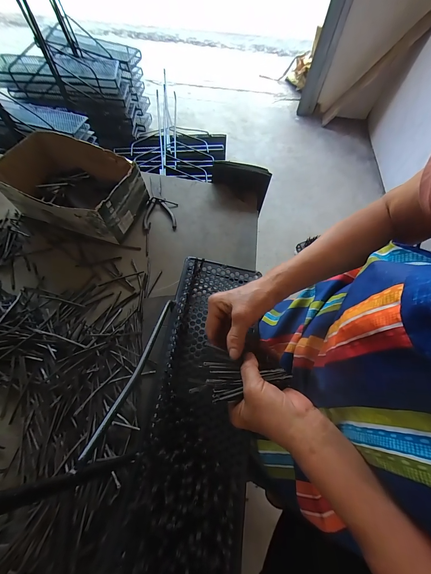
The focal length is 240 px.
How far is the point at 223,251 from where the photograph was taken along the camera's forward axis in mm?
570

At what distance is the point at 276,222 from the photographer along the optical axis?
136.3 centimetres

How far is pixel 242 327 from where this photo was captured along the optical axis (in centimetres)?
30.2

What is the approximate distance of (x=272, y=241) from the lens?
1.273 metres

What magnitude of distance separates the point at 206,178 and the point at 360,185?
39.38 inches

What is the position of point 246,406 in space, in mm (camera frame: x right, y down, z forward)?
(35, 137, 274)

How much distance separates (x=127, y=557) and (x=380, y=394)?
30.2 centimetres

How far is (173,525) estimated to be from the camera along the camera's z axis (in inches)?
9.85

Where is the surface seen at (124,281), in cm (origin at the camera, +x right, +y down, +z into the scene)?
(-19.8, -1.3, 52.0)

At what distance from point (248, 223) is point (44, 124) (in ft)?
4.216

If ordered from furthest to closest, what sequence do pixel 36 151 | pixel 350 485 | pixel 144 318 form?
1. pixel 36 151
2. pixel 144 318
3. pixel 350 485

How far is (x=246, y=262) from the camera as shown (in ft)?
1.844

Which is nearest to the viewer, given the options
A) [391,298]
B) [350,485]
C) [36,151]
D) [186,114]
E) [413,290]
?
[413,290]

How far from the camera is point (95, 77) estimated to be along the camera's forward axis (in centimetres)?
134.2

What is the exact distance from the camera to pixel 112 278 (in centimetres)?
52.2

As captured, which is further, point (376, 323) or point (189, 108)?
point (189, 108)

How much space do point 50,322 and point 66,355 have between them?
7.9 cm

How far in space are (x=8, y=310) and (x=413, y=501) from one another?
63.7 cm

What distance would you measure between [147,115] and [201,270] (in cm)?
192.5

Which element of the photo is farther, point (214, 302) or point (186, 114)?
point (186, 114)

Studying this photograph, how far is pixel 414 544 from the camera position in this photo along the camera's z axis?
0.195 m

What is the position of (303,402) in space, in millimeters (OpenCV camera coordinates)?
(98, 130, 268)

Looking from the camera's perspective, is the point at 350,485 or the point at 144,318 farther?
the point at 144,318
